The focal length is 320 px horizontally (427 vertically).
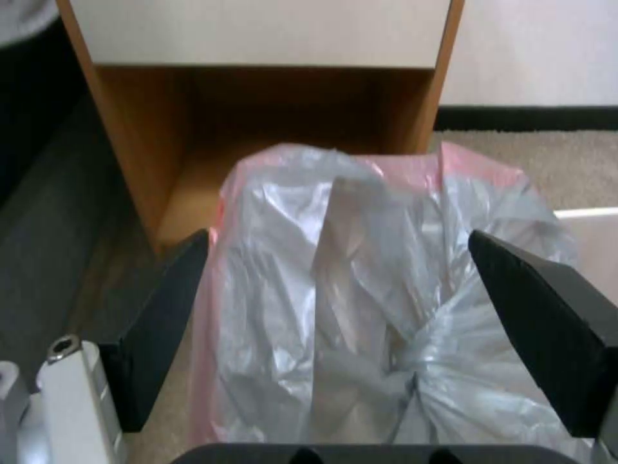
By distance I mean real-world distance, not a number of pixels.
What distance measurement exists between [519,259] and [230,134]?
1.905ft

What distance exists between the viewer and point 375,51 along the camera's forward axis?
1.048ft

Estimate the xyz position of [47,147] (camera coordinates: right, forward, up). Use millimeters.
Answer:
(-326, 388, 78)

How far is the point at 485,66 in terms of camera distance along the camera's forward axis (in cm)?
67.4

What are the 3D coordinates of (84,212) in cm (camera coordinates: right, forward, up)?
(-35.6, 49.5, 2.3)

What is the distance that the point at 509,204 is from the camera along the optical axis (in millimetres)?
194

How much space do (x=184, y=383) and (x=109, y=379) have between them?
412 mm

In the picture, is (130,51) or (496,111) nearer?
(130,51)

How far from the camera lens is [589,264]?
0.247 metres

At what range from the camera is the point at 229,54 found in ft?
1.040

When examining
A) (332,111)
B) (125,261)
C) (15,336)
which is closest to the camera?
(15,336)

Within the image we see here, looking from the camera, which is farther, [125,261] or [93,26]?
[125,261]

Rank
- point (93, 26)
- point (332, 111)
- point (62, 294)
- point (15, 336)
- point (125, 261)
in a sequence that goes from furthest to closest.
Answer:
point (332, 111) > point (125, 261) > point (62, 294) > point (15, 336) > point (93, 26)

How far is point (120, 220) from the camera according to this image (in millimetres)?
578

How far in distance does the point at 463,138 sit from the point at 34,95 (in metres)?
0.780

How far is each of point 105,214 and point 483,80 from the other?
0.795 metres

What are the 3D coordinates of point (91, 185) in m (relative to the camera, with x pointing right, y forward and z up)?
(-0.355, 0.509, 0.055)

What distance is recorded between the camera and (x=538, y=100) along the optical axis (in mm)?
719

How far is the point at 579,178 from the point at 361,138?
0.493 meters

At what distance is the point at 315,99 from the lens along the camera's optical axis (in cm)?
67.1

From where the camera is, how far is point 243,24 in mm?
300
